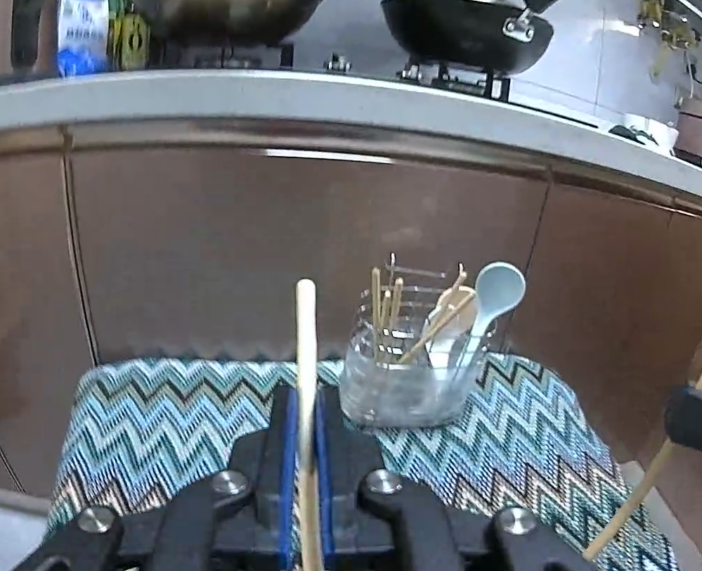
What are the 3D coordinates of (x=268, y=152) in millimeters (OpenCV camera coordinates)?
(-83, -135, 421)

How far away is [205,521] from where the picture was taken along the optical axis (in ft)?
0.219

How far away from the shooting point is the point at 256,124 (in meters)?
0.404

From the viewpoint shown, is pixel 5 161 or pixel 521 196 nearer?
pixel 5 161

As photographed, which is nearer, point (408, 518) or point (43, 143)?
point (408, 518)

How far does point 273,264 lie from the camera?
482mm

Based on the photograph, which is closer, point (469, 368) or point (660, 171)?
point (469, 368)

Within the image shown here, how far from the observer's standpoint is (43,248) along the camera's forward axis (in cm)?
41.5

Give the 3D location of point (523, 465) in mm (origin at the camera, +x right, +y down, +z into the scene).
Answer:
(192, 193, 415)

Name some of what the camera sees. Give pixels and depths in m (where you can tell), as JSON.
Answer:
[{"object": "zigzag cloth", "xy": [187, 422], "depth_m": 0.418}, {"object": "clear utensil holder", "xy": [407, 381]}, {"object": "pale wooden chopstick", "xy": [306, 344]}, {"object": "white counter", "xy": [242, 99], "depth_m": 0.386}]

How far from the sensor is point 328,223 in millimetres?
470

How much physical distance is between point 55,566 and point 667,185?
0.768 meters

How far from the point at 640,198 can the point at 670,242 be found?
0.139 meters

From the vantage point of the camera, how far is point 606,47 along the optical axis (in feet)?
3.216

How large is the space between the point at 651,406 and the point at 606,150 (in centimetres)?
68.1

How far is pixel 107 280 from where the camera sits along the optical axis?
0.451m

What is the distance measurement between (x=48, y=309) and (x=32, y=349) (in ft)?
0.267

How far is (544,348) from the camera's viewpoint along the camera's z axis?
634 mm
